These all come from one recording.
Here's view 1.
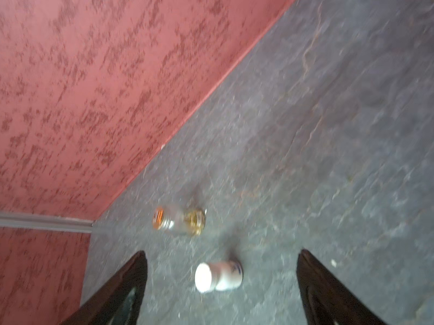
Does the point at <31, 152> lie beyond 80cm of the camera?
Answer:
no
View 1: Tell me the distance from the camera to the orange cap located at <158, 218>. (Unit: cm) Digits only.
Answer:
32.5
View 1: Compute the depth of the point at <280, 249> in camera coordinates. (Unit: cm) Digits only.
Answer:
26.5
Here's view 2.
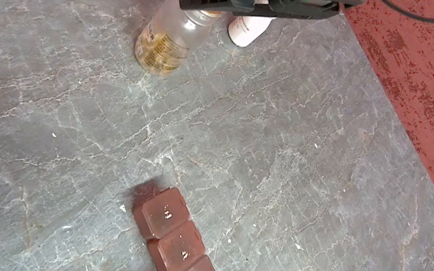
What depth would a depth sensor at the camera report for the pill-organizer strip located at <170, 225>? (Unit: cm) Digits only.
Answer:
26.8
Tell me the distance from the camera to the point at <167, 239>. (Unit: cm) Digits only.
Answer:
26.2
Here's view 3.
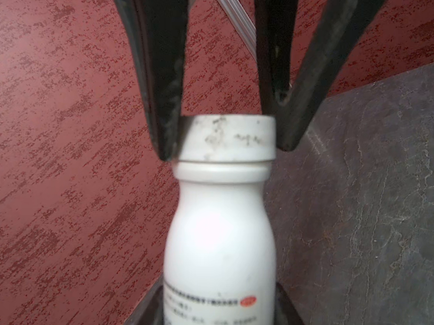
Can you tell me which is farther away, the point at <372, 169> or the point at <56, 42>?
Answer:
point at <56, 42>
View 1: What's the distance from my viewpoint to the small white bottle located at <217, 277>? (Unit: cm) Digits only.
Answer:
25.1
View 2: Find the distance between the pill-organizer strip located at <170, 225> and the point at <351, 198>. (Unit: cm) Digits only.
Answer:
30.2
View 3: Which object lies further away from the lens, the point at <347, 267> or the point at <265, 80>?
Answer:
point at <347, 267>
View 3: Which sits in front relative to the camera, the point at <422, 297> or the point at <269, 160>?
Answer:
point at <269, 160>
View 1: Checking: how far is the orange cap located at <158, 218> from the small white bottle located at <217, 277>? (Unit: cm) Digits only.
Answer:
13.8
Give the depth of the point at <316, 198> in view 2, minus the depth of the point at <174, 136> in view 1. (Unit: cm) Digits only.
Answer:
-13.8
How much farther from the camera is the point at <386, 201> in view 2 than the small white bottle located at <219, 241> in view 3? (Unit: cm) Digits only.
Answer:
46.7
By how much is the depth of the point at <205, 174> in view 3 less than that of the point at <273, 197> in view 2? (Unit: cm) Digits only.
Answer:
32.1
